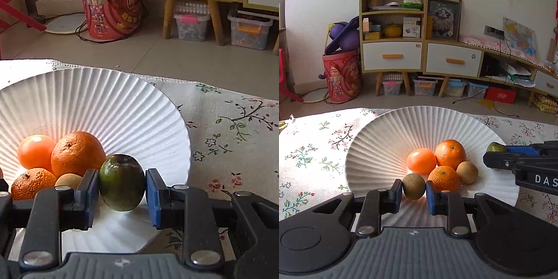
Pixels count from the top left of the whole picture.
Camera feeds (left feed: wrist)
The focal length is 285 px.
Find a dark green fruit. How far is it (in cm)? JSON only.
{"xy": [122, 188], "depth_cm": 13.3}
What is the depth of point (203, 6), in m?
0.97
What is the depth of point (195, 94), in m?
0.29
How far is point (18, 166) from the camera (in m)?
0.23
